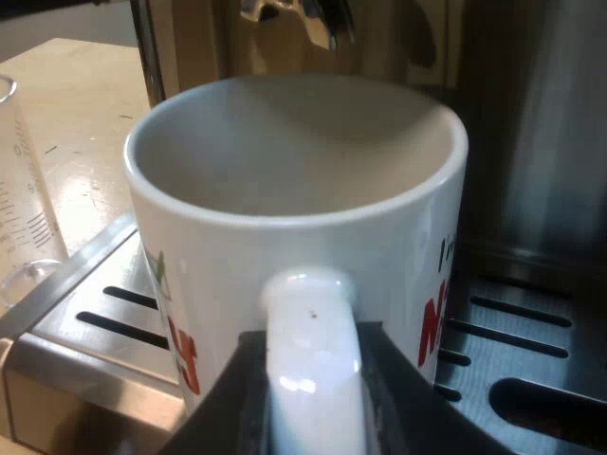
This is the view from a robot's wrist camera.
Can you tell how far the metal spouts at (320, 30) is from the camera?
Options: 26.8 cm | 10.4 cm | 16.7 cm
16.7 cm
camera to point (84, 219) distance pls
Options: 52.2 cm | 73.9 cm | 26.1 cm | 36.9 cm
36.9 cm
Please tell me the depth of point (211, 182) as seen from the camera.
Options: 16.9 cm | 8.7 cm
16.9 cm
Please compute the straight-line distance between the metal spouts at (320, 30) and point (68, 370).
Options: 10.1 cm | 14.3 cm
14.3 cm
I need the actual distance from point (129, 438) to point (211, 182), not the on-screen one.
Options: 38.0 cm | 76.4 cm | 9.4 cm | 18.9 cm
9.4 cm
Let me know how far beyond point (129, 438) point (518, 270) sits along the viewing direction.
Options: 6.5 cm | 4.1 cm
4.1 cm
